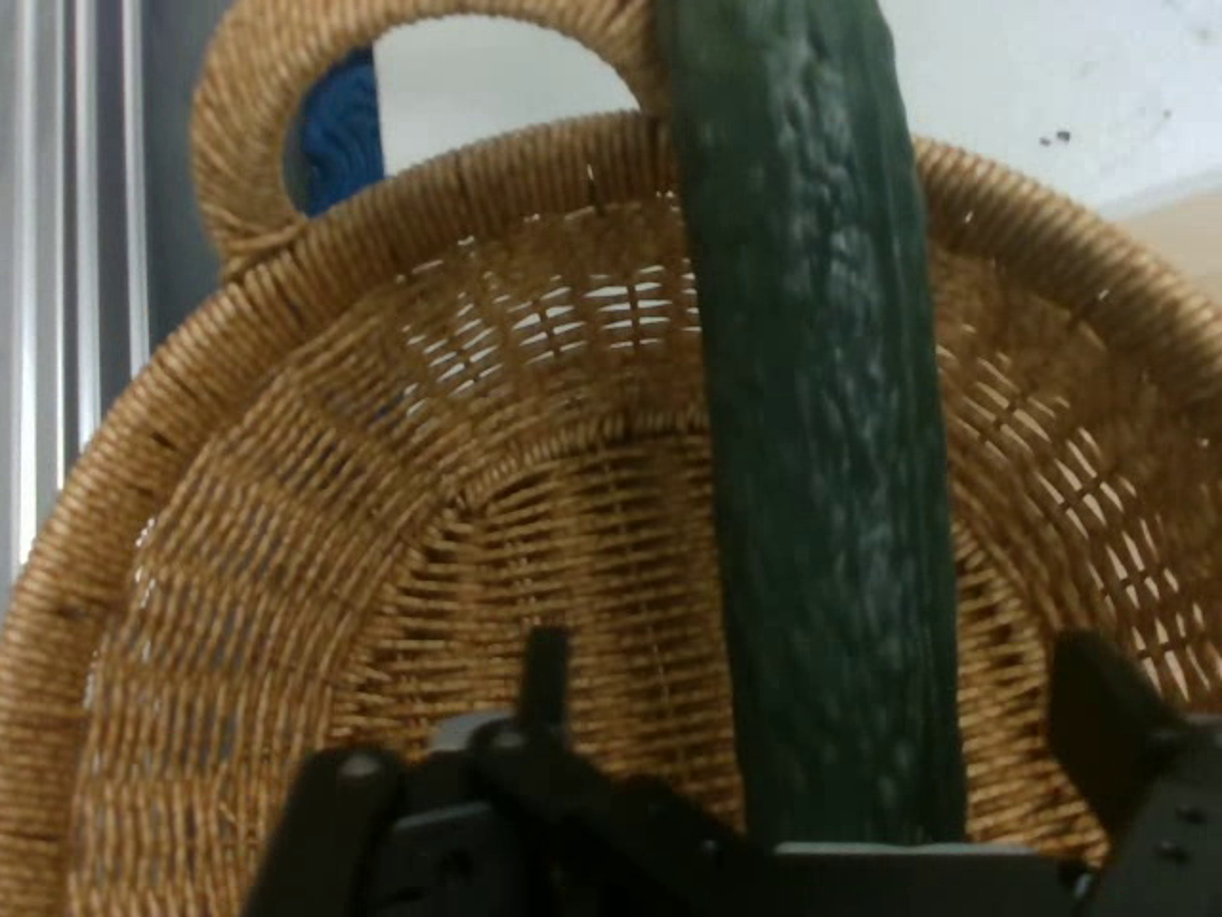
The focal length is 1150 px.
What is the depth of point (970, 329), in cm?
24.0
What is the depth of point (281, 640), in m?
0.288
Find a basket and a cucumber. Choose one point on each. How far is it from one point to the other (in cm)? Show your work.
Basket: at (417, 444), depth ~ 29.3 cm
Cucumber: at (804, 205), depth ~ 18.1 cm
Difference across the image ~ 8.7 cm
Depth difference = 29.3 - 18.1 = 11.2 cm
Total distance = sqrt(difference across the image**2 + depth difference**2) = sqrt(8.7**2 + 11.2**2) = 14.2 cm
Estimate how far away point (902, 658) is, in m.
0.174
